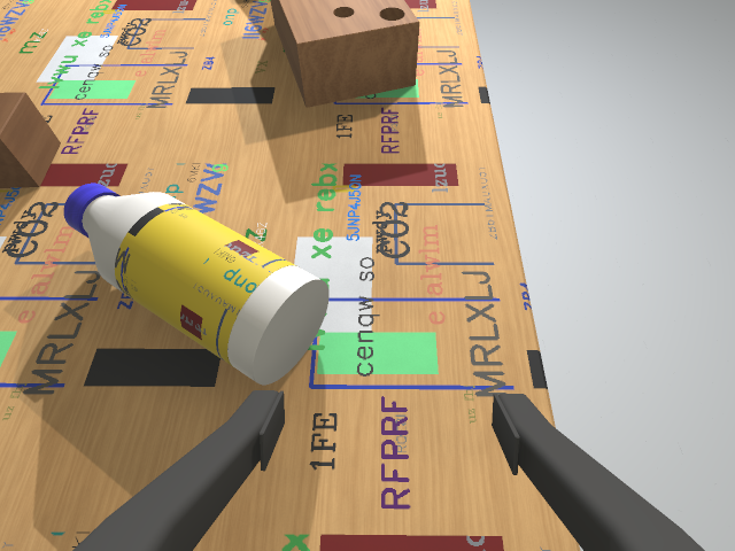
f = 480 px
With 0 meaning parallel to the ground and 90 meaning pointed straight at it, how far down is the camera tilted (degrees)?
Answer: 56°
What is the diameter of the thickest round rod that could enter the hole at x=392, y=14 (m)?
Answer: 0.019 metres
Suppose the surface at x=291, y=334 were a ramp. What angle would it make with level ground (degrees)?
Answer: 90°
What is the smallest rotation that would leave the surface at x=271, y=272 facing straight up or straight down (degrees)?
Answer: 20°
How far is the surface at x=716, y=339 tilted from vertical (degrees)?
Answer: 90°
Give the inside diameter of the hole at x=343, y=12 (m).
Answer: 0.016 metres
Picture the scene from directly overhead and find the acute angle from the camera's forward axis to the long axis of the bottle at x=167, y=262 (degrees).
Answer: 55°
